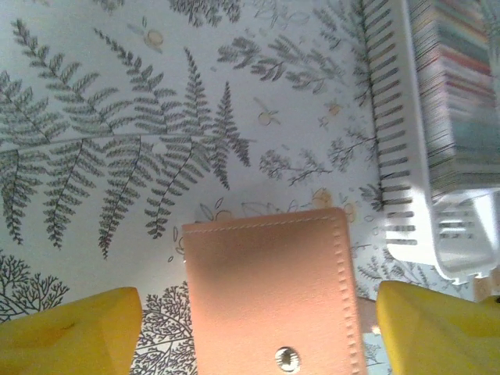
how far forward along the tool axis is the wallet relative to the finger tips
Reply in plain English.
Estimated 0.4 inches.
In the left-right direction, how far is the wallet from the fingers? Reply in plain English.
0.2 inches right to line up with the wallet.
